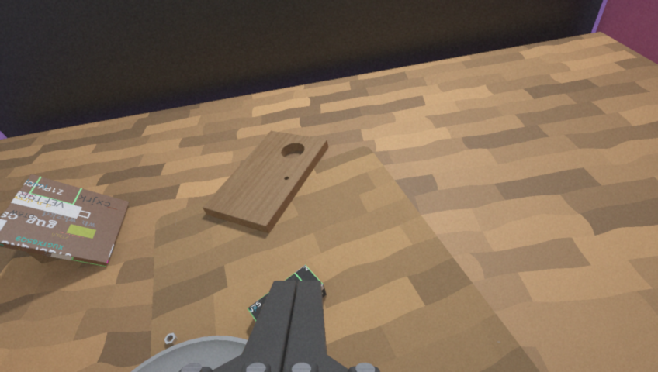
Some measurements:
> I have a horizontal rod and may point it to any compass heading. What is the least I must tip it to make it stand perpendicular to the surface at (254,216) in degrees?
About 90 degrees.
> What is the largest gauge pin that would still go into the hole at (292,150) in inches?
About 1.4 inches.
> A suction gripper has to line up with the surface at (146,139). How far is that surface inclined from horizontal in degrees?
About 0 degrees.
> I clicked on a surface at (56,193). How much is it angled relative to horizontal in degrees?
About 44 degrees.
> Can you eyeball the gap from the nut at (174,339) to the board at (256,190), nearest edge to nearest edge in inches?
About 5.6 inches.
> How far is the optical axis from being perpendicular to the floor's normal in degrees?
About 44 degrees.
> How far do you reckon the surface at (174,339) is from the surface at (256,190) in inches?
About 7.7 inches.
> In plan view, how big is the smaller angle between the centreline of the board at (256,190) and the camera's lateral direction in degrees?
About 65 degrees.
